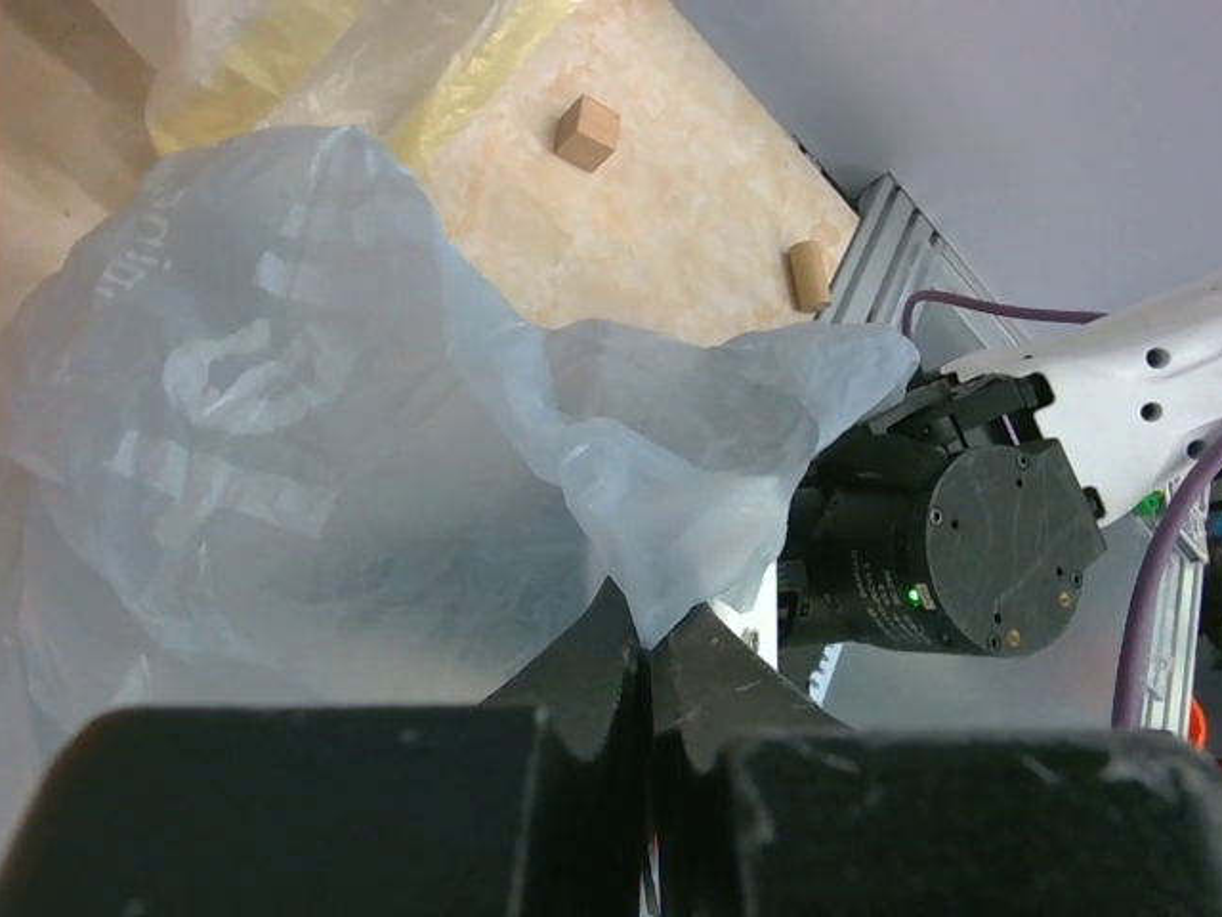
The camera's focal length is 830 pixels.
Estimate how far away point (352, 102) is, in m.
0.455
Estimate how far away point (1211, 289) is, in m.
0.298
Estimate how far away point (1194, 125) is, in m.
0.615
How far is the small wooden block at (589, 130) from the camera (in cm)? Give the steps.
Actual span ≈ 4.2 cm
Edge pixels: (573, 164), (603, 104)
Span in pixels = sqrt((603 - 573)^2 + (164 - 104)^2) = 67 px
Distance = focal length * actual span / span in pixels = 830 * 4.2 / 67 = 52.0 cm
